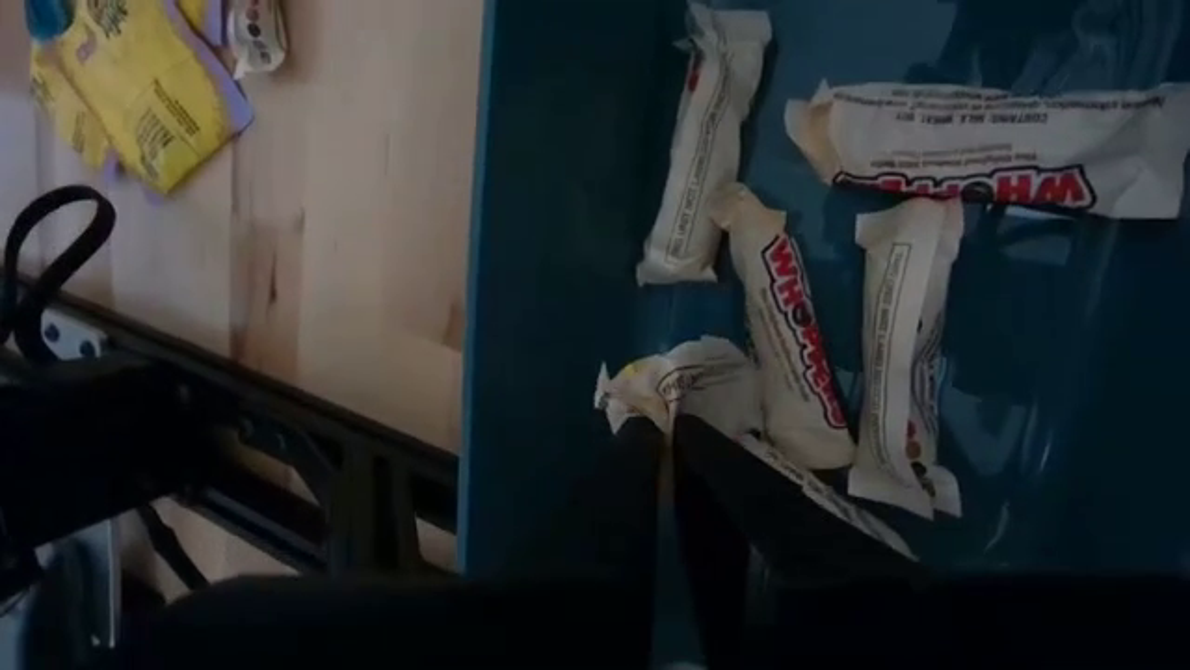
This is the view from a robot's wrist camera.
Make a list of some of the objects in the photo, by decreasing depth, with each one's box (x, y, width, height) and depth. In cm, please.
1. yellow candy wrapper: [30, 43, 85, 126], 28.7 cm
2. yellow candy wrapper: [52, 0, 201, 194], 25.4 cm
3. blue plastic tray: [461, 0, 729, 575], 14.5 cm

